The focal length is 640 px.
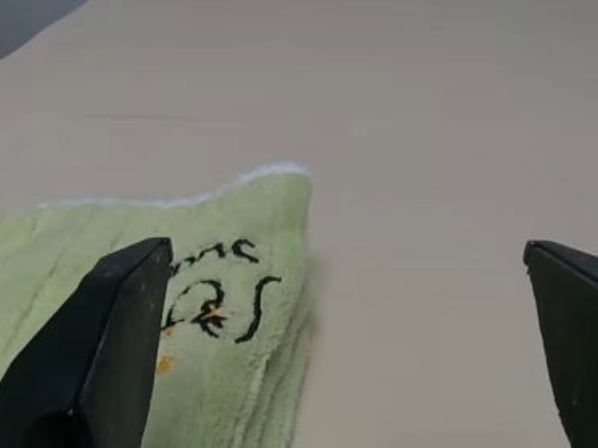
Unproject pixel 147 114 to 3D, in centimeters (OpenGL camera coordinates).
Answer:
(-10.9, 7.8, -44.9)

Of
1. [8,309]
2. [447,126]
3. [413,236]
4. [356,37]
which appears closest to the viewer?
[8,309]

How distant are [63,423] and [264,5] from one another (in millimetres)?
719

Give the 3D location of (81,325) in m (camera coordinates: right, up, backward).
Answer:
(-0.030, -0.014, -0.088)

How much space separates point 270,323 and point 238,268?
2.5 cm

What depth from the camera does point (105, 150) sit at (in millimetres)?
396

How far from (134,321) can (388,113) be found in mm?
374

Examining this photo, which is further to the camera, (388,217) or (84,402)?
(388,217)

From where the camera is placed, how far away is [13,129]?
424 mm

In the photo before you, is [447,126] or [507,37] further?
[507,37]

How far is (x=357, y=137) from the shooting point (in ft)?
1.36

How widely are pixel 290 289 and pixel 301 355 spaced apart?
0.04 meters

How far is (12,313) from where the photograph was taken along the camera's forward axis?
0.657 ft

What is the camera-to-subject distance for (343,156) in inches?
15.45

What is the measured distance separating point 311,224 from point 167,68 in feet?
0.91

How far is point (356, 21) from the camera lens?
672mm

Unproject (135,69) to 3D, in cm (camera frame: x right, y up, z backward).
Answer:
(-13.9, 13.1, -53.3)

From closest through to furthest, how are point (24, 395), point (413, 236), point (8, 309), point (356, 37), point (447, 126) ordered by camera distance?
point (24, 395), point (8, 309), point (413, 236), point (447, 126), point (356, 37)

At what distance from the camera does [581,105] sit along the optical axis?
0.47 meters

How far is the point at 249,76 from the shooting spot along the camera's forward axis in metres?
0.52

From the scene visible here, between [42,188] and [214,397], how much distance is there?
0.23 metres

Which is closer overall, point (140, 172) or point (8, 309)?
point (8, 309)

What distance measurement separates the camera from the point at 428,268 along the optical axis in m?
0.29
